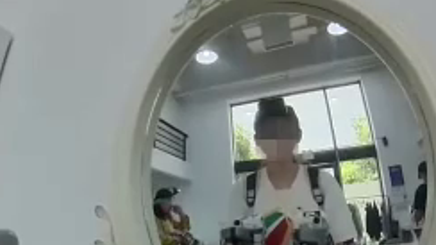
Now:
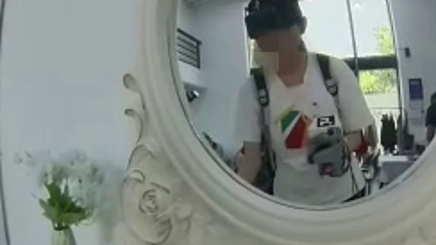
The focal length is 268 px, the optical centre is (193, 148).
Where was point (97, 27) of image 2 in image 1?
[76, 149]
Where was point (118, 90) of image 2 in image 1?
[90, 217]
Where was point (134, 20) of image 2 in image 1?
[111, 151]
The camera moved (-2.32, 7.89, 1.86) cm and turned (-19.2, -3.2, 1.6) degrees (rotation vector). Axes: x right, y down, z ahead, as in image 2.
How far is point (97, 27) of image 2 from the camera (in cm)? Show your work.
Match in image 1: (76, 149)
Lens distortion: too large to triangulate
Depth by eye ≈ 52.3 cm
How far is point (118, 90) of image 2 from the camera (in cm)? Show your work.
Match in image 1: (90, 217)
Lens distortion: too large to triangulate
Depth by eye ≈ 49.3 cm
